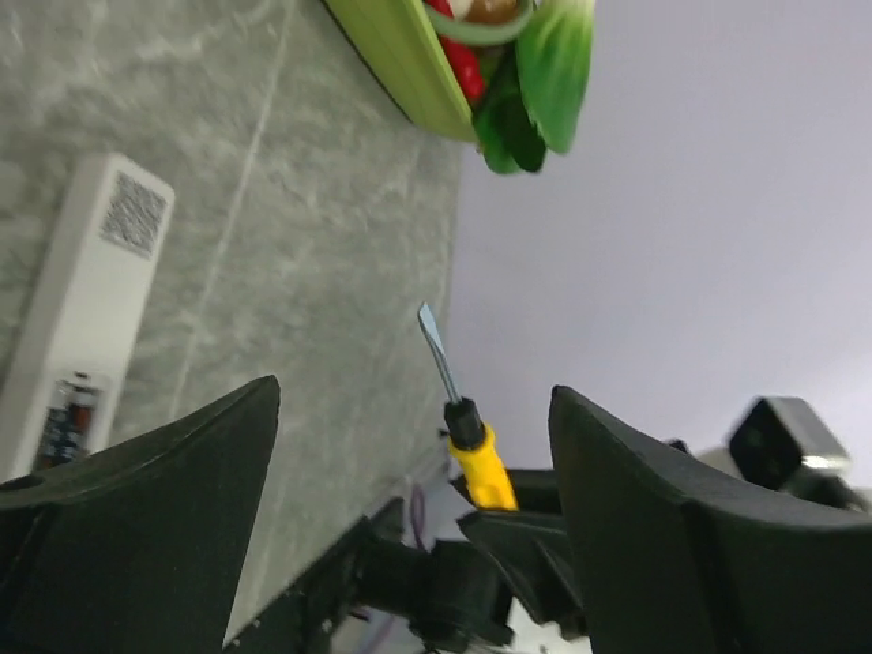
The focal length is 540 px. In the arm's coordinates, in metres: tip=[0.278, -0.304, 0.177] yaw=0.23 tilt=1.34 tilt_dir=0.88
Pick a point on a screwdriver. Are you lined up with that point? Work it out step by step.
Screwdriver: at (470, 435)
Where the gripper would land if lowered straight down: (38, 348)
Error right in the image ≈ 0.049 m
Error up in the image ≈ -0.034 m
Image right, in the arm's axes = (cos(yaw), sin(yaw)) = (cos(0.23), sin(0.23)) = (0.974, 0.228)
Image up, in the arm's axes = (-sin(yaw), cos(yaw)) = (-0.228, 0.974)
Move = error right × image right + error up × image up = 0.049 × (0.974, 0.228) + (-0.034) × (-0.228, 0.974) = (0.055, -0.022) m
New position = tip + move = (0.278, -0.304) + (0.055, -0.022) = (0.333, -0.326) m
Length of the move = √(0.055² + (-0.022)²) = 0.059 m
Lined up (within 0.02 m)? 0.059 ≥ 0.02, so no
